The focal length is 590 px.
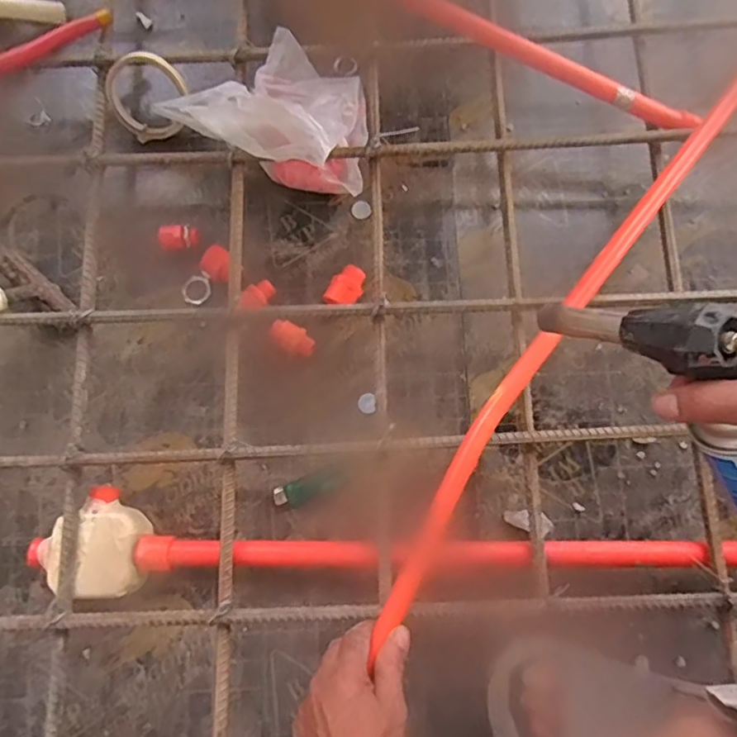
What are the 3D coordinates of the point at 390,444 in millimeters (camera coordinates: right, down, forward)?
(21, 74, 573)

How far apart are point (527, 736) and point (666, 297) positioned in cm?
42.5

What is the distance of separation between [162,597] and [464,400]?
1.245 feet

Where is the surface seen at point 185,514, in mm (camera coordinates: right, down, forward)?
(-194, 155, 623)

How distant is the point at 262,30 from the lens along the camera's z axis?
0.739 meters

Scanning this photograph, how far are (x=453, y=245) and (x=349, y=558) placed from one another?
36.3 centimetres

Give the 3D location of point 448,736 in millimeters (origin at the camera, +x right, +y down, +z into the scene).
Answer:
(79, 366, 583)

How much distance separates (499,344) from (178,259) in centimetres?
38.0

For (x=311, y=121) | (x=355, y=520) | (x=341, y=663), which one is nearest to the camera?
(x=341, y=663)

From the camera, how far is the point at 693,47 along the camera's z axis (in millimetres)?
771

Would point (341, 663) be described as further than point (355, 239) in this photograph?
No

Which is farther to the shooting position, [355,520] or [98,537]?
[355,520]

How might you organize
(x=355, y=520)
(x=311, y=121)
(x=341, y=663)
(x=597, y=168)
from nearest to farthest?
1. (x=341, y=663)
2. (x=311, y=121)
3. (x=355, y=520)
4. (x=597, y=168)

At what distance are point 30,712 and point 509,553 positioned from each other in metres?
0.501

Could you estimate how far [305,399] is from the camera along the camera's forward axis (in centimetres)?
64.8

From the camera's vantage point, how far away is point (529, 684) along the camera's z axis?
0.517m

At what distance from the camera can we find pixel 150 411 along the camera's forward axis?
647mm

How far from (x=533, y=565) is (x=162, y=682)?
0.390 metres

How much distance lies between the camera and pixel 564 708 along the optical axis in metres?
0.497

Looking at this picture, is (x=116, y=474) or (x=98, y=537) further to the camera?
(x=116, y=474)

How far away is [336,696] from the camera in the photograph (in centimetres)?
45.3

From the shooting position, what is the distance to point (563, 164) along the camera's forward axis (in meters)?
0.701

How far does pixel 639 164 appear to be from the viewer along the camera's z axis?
699mm
